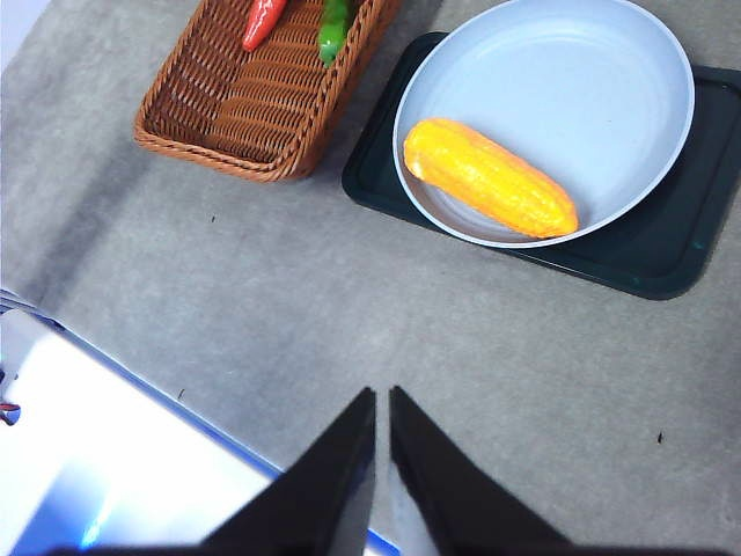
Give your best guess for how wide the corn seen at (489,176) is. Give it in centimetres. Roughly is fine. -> Something like 4 centimetres.
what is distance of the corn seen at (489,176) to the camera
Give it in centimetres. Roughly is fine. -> About 33 centimetres from the camera.
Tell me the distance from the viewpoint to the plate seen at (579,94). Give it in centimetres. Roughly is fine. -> That's 38 centimetres.
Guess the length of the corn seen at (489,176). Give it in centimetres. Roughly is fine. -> Somewhere around 13 centimetres.
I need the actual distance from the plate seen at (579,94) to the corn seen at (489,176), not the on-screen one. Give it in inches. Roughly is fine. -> They're about 4 inches apart.
